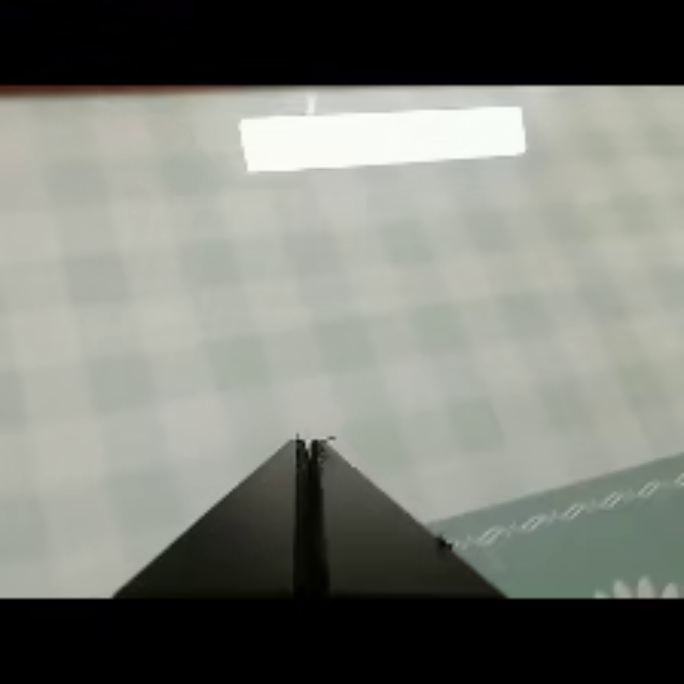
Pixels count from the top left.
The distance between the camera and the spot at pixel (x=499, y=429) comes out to five hundred thirty-seven millimetres.
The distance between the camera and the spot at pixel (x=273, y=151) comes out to five hundred eighty-nine millimetres.
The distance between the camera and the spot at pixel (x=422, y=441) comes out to five hundred sixteen millimetres.
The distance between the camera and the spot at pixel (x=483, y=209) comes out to six hundred twenty-four millimetres.
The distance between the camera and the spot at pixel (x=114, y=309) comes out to four hundred ninety-five millimetres.
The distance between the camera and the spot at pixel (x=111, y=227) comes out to five hundred twenty millimetres.
